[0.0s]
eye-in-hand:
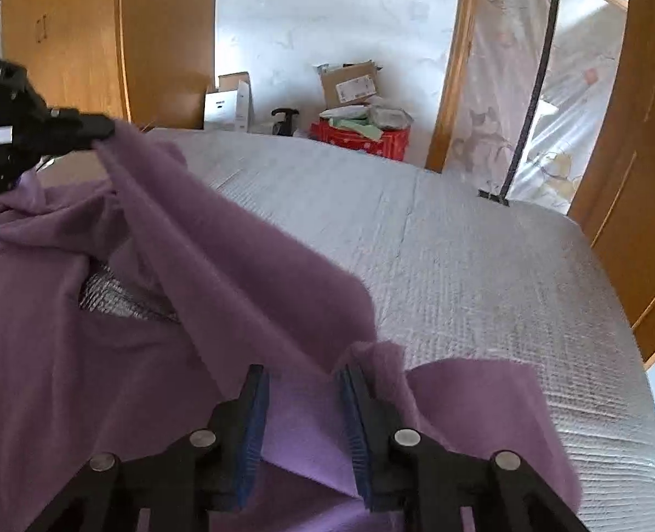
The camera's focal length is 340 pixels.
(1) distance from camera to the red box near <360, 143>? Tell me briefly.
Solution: Around 104.8 centimetres.
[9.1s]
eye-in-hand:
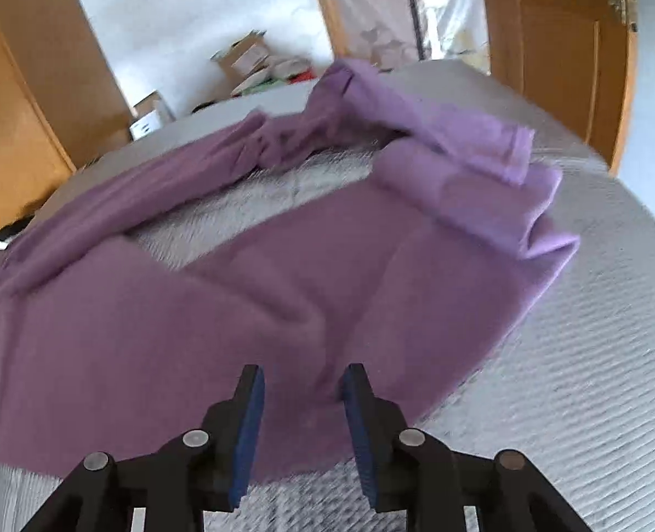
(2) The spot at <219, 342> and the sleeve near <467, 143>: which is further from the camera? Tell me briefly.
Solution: The sleeve near <467, 143> lies farther out.
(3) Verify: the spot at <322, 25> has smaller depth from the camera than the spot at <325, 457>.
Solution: no
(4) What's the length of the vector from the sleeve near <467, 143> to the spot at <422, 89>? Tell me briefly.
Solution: About 24.8 centimetres apart.
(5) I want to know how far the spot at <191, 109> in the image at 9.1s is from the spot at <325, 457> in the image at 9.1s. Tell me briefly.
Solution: That's roughly 157.0 centimetres.
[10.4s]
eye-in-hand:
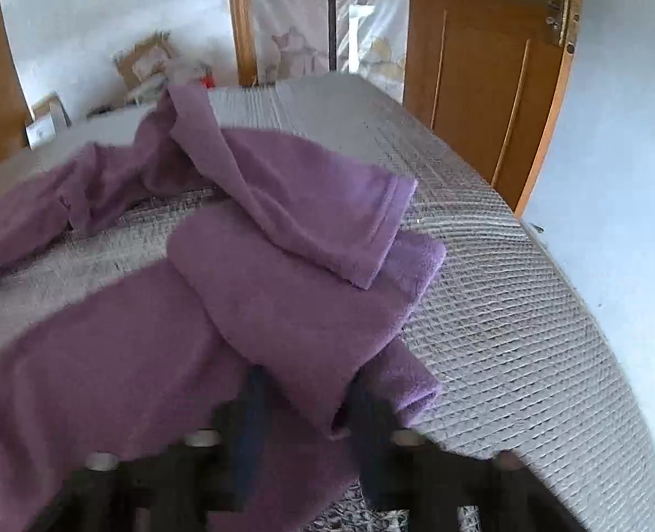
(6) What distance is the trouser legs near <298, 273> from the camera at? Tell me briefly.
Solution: Around 15.3 centimetres.
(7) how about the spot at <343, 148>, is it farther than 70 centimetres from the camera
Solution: no
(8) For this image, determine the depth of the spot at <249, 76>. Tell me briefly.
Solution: I'd say 118.6 centimetres.
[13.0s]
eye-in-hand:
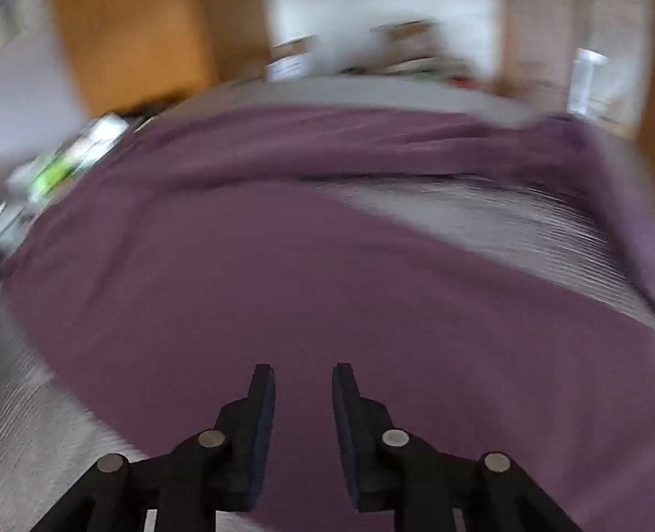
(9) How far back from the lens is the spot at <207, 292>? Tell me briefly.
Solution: Estimated at 21.5 centimetres.
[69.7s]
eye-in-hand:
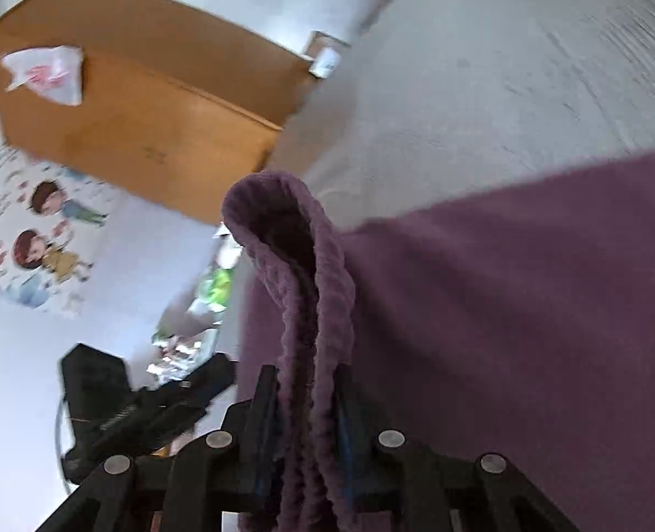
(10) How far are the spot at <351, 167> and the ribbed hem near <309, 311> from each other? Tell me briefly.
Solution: Looks like 24.0 centimetres.
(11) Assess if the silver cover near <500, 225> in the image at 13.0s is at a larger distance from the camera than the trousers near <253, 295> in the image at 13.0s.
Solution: yes
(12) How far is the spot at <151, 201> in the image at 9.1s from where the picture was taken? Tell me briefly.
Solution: The depth is 30.4 centimetres.
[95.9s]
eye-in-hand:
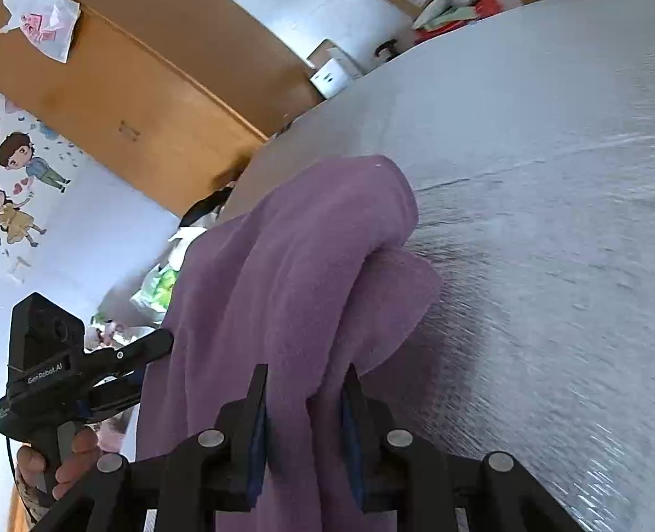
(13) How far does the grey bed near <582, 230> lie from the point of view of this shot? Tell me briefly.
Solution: Depth: 13.8 centimetres.
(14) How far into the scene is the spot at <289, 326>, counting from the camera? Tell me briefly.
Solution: Looks like 10.6 centimetres.
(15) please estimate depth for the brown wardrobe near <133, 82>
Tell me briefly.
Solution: I'd estimate 90.6 centimetres.
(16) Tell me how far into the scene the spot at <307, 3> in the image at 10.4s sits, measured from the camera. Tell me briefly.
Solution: The spot at <307, 3> in the image at 10.4s sits about 122.3 centimetres away.
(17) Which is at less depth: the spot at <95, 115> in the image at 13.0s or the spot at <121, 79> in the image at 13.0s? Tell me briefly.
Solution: The spot at <121, 79> in the image at 13.0s is nearer.
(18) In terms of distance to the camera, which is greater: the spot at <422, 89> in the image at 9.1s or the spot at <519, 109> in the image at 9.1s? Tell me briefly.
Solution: The spot at <422, 89> in the image at 9.1s.
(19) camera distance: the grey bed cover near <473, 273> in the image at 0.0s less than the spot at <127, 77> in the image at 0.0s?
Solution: yes
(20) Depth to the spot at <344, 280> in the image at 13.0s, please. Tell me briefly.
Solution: I'd say 21.4 centimetres.
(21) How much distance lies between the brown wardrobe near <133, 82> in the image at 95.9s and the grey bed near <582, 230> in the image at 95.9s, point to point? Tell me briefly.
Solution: Somewhere around 127.6 centimetres.
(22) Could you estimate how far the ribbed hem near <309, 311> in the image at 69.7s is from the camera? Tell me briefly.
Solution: 12.7 centimetres from the camera.
